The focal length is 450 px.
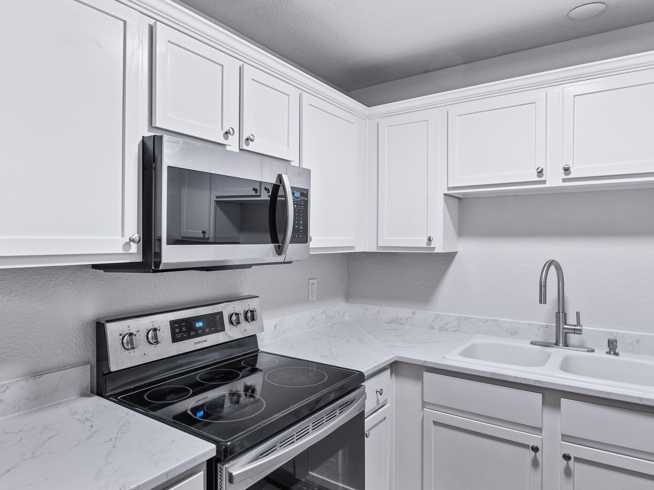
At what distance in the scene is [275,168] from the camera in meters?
1.75

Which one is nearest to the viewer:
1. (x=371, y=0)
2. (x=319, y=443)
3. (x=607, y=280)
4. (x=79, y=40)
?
(x=79, y=40)

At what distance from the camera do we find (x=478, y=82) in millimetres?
2561

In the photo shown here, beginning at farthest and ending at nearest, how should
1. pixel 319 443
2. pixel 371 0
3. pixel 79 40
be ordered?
1. pixel 371 0
2. pixel 319 443
3. pixel 79 40

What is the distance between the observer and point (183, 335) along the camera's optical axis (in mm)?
1752

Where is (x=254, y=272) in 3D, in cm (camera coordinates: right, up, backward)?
(-37, -14, -224)

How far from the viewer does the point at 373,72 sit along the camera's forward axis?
8.89 feet

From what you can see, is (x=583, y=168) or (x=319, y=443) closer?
(x=319, y=443)

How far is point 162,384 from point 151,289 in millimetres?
372

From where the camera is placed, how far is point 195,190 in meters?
1.39

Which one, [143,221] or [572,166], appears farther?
[572,166]

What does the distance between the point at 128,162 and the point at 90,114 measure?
0.16 meters

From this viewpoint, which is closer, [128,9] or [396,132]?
[128,9]

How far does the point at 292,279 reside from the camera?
2516mm

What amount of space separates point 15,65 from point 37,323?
2.59 ft

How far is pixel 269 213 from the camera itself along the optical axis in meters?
1.71

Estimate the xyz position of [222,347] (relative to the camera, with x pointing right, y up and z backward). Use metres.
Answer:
(-0.46, -0.45, -1.93)

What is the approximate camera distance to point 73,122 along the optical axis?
3.69 feet

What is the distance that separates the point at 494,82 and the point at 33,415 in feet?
7.74

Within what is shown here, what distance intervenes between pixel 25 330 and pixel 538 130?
220cm

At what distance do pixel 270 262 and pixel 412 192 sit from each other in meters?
1.04

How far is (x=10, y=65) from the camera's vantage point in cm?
99

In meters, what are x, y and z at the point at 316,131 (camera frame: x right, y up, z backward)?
(-0.05, 0.54, -2.12)
